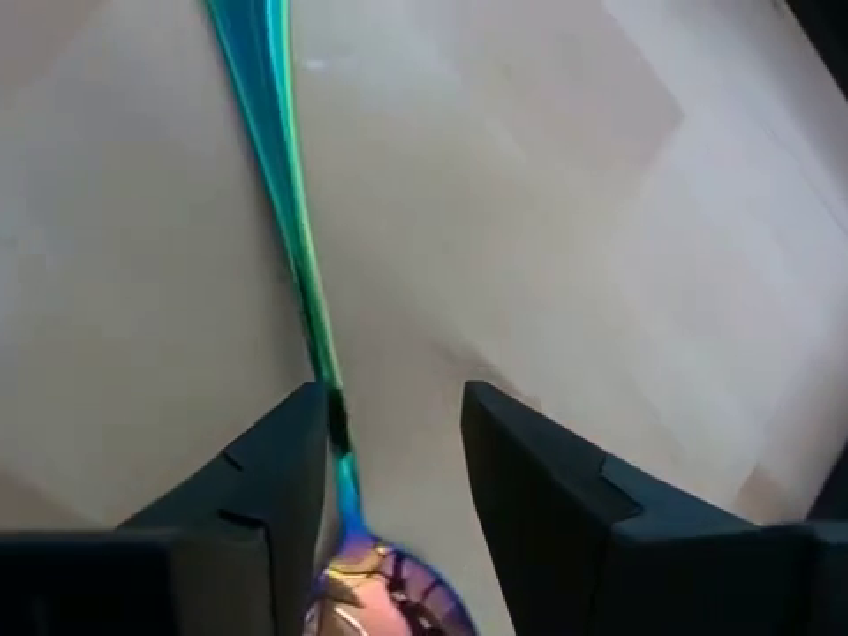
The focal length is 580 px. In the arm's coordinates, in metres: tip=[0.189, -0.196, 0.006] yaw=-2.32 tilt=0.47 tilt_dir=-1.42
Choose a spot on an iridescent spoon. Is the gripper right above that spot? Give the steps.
Iridescent spoon: at (306, 308)
Spot straight below the gripper: (374, 399)
Gap right in the picture ≈ -0.016 m
Gap up in the picture ≈ 0.020 m
Picture right, in the arm's axes = (cos(yaw), sin(yaw)) = (cos(-2.32), sin(-2.32)) = (-0.681, -0.732)
Picture up, in the arm's axes = (-sin(yaw), cos(yaw)) = (0.732, -0.681)
Move = gap right × picture right + gap up × picture up = -0.016 × (-0.681, -0.732) + 0.020 × (0.732, -0.681) = (0.026, -0.002) m
New position = tip + move = (0.189, -0.196) + (0.026, -0.002) = (0.215, -0.198) m
Distance to move = √(0.026² + (-0.002)²) = 0.026 m
Lined up (within 0.02 m)? 0.026 ≥ 0.02, so no
